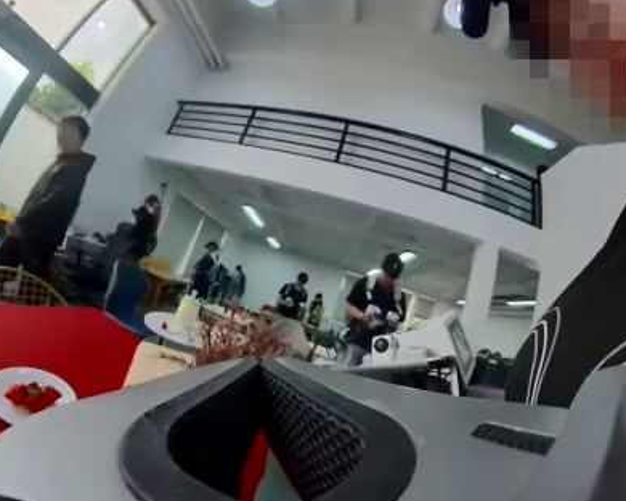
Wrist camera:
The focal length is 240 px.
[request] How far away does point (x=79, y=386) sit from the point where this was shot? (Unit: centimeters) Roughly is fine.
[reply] 31 centimeters
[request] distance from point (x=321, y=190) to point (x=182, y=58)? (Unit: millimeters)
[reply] 3771 millimeters
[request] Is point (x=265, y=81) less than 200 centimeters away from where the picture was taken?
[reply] No
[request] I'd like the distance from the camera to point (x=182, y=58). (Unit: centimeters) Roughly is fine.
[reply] 338 centimeters
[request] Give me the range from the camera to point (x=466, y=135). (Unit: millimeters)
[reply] 3360 millimeters
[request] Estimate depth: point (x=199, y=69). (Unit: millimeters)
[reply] 3932 millimeters
